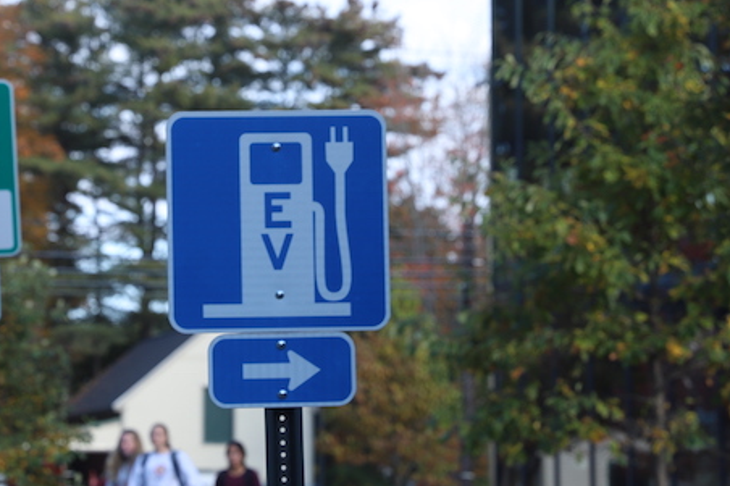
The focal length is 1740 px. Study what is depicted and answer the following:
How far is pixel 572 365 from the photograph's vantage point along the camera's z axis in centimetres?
2241

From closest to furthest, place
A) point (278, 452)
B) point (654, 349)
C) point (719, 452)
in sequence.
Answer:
point (278, 452)
point (654, 349)
point (719, 452)

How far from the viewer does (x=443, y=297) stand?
150 ft

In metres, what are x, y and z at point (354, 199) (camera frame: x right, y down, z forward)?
(-0.03, -0.12, 4.67)

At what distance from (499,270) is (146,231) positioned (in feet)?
116

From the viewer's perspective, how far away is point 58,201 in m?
51.9

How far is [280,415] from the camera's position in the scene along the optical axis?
15.3 feet

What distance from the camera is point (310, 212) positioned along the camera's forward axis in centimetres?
465

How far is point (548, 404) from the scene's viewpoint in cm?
1556

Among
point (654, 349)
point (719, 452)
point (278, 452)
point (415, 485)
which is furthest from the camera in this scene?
point (415, 485)

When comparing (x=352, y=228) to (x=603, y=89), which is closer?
(x=352, y=228)

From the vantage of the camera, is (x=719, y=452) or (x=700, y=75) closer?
(x=700, y=75)

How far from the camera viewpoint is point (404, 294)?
37477mm

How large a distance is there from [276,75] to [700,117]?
40316 mm

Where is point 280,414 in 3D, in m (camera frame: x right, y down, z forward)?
(-0.23, 0.46, 4.66)

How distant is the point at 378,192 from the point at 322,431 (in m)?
44.4

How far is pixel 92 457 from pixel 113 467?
111 ft

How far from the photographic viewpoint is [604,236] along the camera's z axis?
49.7 ft

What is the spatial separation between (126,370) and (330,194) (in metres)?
45.7

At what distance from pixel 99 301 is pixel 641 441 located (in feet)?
127

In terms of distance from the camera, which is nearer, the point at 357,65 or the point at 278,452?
the point at 278,452

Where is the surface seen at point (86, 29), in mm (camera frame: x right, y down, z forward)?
(-8347, -6393, 51600)

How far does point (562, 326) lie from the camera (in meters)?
16.3
